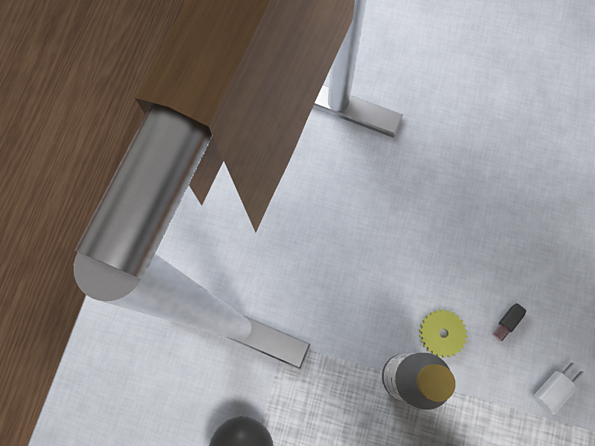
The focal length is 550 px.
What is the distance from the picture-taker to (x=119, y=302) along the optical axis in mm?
209

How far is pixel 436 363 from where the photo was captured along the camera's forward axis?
0.488 m

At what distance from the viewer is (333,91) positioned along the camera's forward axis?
63.0 cm

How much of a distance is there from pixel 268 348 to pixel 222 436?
4.14 inches

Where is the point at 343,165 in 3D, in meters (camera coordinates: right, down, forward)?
(0.056, -0.071, 0.671)

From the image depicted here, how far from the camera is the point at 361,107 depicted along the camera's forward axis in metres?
0.675

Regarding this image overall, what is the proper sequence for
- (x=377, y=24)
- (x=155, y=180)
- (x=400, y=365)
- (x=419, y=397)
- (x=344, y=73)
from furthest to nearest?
(x=377, y=24), (x=344, y=73), (x=400, y=365), (x=419, y=397), (x=155, y=180)

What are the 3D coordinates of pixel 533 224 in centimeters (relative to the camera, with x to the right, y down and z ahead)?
(28.0, 0.1, 65.0)

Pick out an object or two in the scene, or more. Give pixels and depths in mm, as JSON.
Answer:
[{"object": "plug", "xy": [556, 390], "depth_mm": 584}, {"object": "gear", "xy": [451, 328], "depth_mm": 614}]

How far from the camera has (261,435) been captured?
1.795ft

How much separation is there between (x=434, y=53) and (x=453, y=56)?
0.024 meters

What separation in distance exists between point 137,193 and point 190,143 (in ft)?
0.091

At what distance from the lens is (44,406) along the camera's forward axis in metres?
0.607

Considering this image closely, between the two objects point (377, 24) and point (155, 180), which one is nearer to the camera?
point (155, 180)

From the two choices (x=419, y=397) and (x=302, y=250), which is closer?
(x=419, y=397)

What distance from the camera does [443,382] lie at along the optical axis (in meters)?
0.458

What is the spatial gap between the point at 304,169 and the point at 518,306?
0.293m

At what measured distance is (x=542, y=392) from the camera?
1.926 feet
